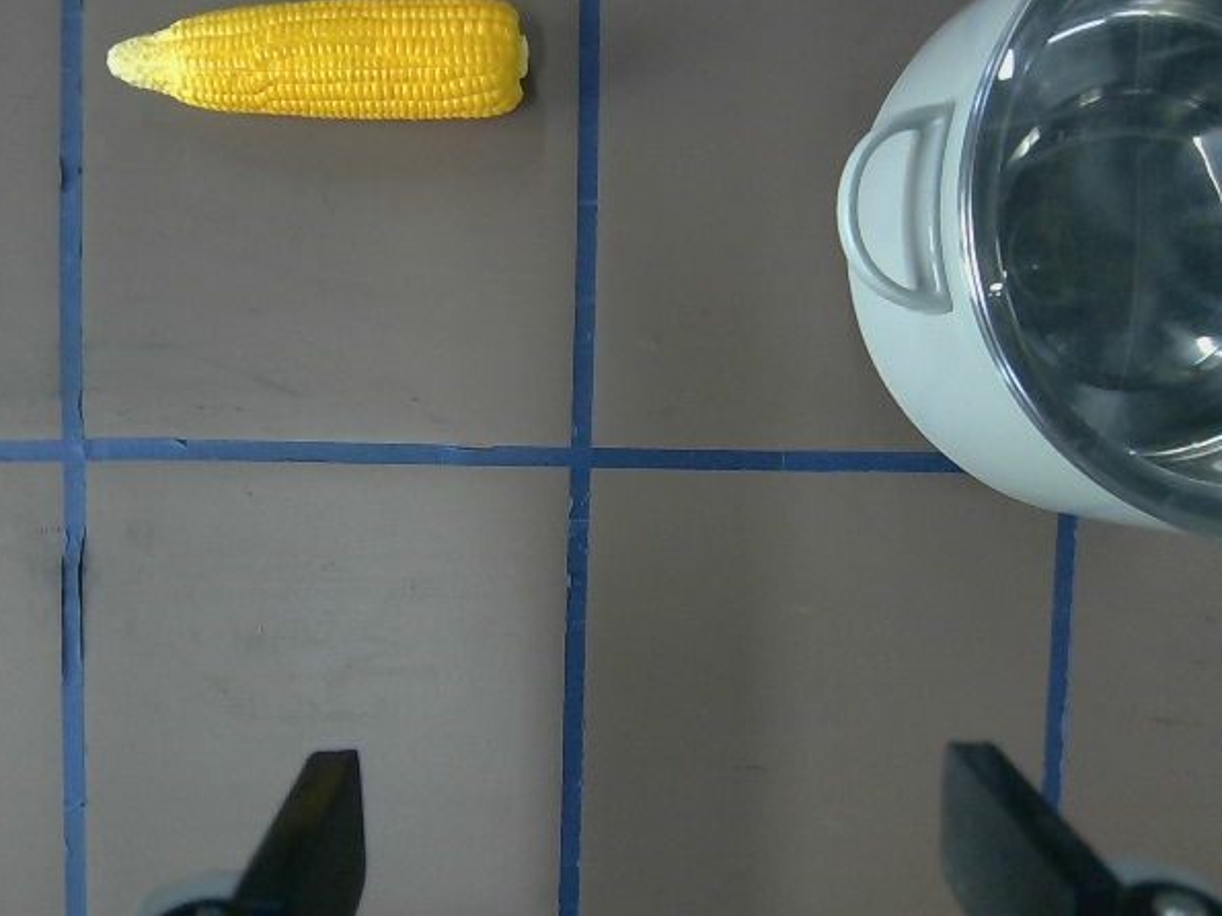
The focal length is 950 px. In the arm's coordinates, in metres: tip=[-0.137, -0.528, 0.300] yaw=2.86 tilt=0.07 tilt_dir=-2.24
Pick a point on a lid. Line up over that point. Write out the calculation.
Lid: pixel (1091, 167)
Spot straight below the gripper: (580, 520)
Error right in the picture ≈ 0.217 m
Error up in the picture ≈ 0.156 m
Picture right, in the arm's axes = (cos(yaw), sin(yaw)) = (cos(2.86), sin(2.86)) = (-0.961, 0.278)
Picture up, in the arm's axes = (-sin(yaw), cos(yaw)) = (-0.278, -0.961)
Move = error right * picture right + error up * picture up = 0.217 * (-0.961, 0.278) + 0.156 * (-0.278, -0.961) = (-0.252, -0.090) m
Target = tip + move = (-0.137, -0.528) + (-0.252, -0.090) = (-0.389, -0.618) m
Length of the move = sqrt((-0.252)^2 + (-0.090)^2) = 0.268 m
Lined up before moving (within 0.02 m)? 0.268 >= 0.02, so no
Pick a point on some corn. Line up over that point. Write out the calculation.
Corn: pixel (380, 54)
Spot straight below the gripper: (580, 520)
Error right in the picture ≈ -0.084 m
Error up in the picture ≈ 0.205 m
Picture right, in the arm's axes = (cos(yaw), sin(yaw)) = (cos(2.86), sin(2.86)) = (-0.961, 0.278)
Picture up, in the arm's axes = (-sin(yaw), cos(yaw)) = (-0.278, -0.961)
Move = error right * picture right + error up * picture up = -0.084 * (-0.961, 0.278) + 0.205 * (-0.278, -0.961) = (0.024, -0.220) m
Target = tip + move = (-0.137, -0.528) + (0.024, -0.220) = (-0.113, -0.748) m
Length of the move = sqrt(0.024^2 + (-0.220)^2) = 0.221 m
Lined up before moving (within 0.02 m)? 0.221 >= 0.02, so no
